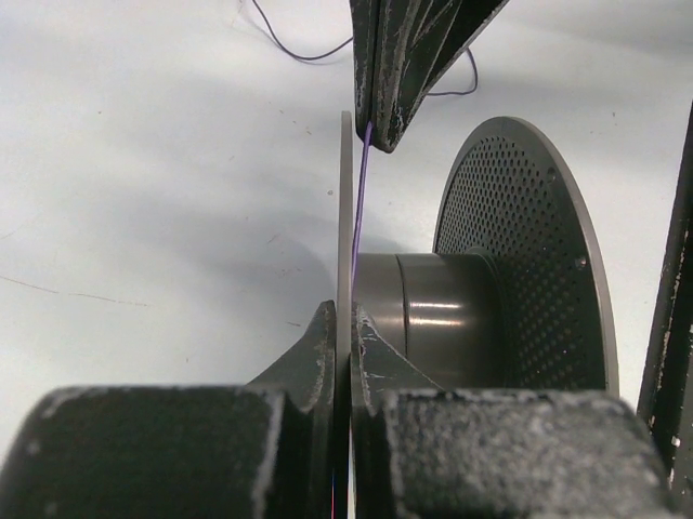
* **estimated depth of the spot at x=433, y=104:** 350 millimeters
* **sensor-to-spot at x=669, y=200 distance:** 318 millimeters
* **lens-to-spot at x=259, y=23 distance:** 384 millimeters
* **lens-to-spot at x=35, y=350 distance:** 308 millimeters
